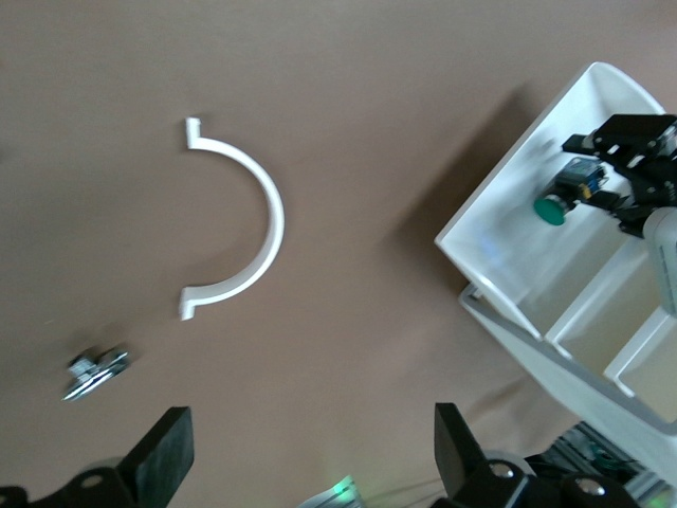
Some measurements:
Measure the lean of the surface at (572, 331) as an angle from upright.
Roughly 72°
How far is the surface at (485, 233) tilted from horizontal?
Roughly 1°
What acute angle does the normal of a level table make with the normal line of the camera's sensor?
Roughly 31°
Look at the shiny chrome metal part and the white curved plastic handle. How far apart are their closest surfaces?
Roughly 2.5 inches
